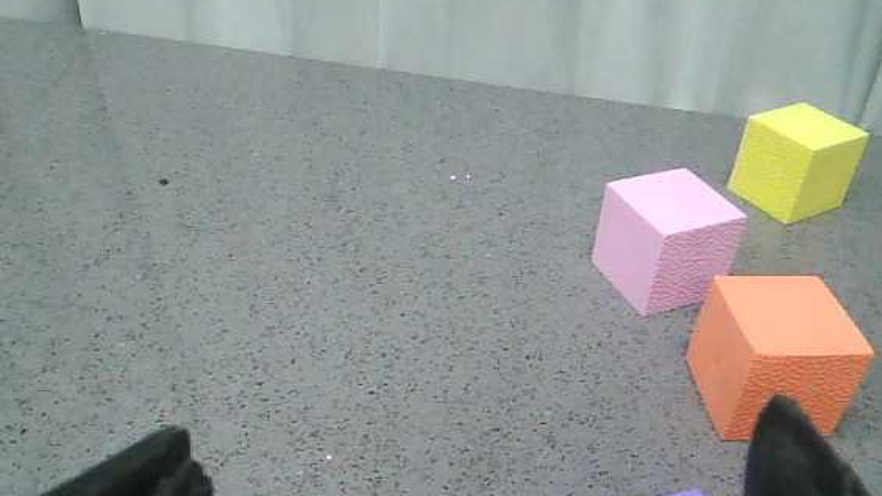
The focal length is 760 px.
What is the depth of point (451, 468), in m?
0.362
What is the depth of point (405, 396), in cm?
39.6
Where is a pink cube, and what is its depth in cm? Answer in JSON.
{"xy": [667, 230], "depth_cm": 43.0}
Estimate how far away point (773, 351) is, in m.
0.354
